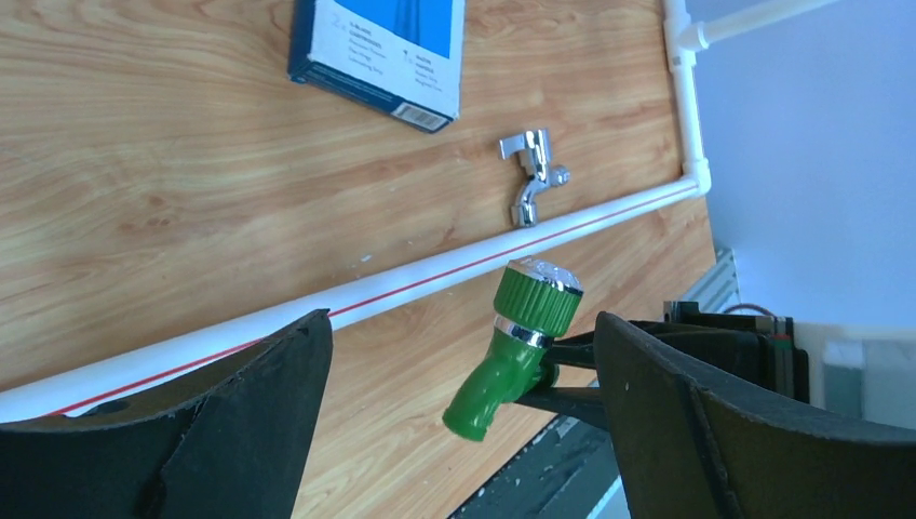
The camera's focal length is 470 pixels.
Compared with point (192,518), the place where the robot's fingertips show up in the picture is higher.
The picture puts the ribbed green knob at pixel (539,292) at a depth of 20.9 centimetres.
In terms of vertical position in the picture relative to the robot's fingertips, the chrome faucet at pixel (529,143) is further up.
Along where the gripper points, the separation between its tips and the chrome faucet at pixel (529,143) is 25.4 centimetres.
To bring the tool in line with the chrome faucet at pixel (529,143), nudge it right.
